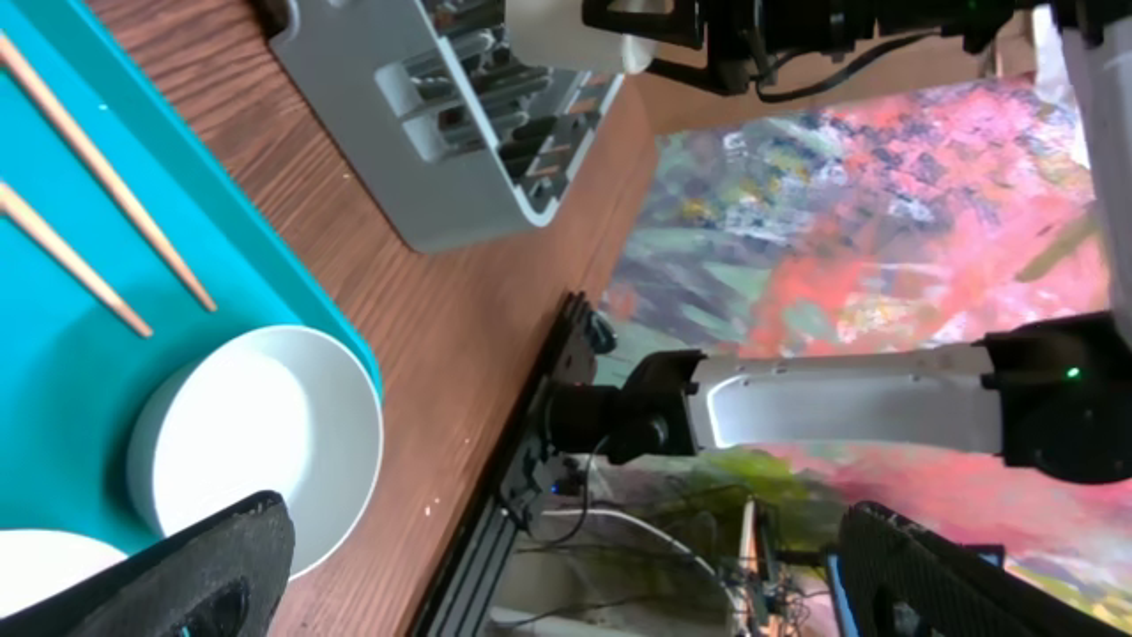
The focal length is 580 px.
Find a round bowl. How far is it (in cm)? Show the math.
Location: (260, 418)
Opposite edges: (147, 402), (375, 479)
Size in pixels = sqrt((375 - 147)^2 + (479 - 402)^2) = 241 px
Real size ≈ 11.8 cm
Distance = focal length * real size / size in pixels = 580 * 11.8 / 241 = 28.4 cm
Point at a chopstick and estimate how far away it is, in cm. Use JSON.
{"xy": [76, 133], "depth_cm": 23.8}
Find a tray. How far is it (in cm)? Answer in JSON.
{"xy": [84, 370], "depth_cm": 24.1}
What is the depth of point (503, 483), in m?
0.47
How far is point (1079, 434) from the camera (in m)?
0.32
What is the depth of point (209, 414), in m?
0.28
